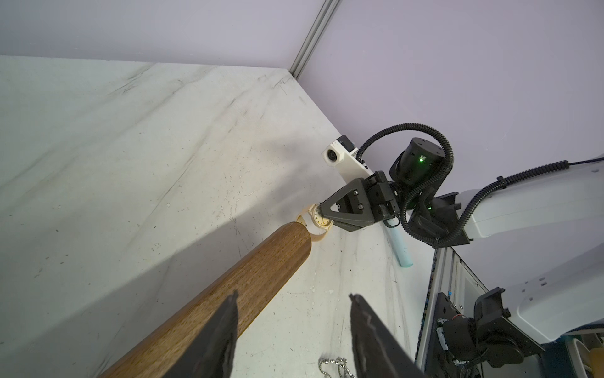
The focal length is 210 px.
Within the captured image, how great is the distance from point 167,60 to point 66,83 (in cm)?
18.9

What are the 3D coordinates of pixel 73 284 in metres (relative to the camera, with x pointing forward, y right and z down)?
(0.206, -0.219, 0.090)

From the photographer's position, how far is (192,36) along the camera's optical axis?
449 millimetres

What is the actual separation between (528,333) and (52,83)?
76.7cm

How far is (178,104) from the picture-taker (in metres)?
0.394

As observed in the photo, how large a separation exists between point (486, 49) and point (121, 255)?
770mm

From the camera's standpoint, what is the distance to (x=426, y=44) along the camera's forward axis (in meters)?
0.544

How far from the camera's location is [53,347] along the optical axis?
0.595 ft

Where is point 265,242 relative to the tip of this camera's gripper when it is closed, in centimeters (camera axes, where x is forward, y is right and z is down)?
(14.6, -3.6, 0.9)

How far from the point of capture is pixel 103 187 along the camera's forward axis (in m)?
0.262

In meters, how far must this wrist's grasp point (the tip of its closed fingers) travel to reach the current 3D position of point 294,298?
0.246

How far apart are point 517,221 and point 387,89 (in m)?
0.461

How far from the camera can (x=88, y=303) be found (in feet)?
0.673

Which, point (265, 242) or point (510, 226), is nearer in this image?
point (265, 242)

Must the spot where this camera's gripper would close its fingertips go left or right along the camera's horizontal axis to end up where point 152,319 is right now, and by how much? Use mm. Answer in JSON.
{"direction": "left", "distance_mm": 153}

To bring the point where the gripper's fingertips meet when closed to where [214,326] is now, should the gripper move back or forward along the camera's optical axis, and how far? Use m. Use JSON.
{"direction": "back", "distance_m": 0.021}

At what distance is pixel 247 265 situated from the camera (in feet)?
0.706

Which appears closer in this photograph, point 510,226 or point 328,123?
point 510,226

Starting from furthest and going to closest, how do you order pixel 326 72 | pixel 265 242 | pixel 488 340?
1. pixel 326 72
2. pixel 488 340
3. pixel 265 242

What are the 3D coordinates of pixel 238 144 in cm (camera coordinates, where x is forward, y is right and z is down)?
(42.2, -11.6, -7.8)

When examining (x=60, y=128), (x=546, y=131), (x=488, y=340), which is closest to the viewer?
(x=60, y=128)

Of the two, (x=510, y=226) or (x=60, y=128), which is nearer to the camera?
(x=60, y=128)

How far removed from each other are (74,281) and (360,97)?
72.3 cm

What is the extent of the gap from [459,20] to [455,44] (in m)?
0.045

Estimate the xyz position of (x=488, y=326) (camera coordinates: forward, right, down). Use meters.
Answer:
(0.345, 0.313, 0.214)

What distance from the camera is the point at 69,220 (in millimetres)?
230

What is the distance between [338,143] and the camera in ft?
1.162
